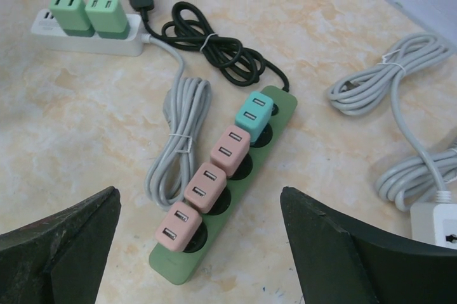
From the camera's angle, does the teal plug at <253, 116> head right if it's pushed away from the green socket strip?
yes

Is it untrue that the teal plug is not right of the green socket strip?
yes

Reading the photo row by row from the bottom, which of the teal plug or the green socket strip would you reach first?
the green socket strip

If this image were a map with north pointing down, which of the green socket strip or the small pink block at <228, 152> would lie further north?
the green socket strip

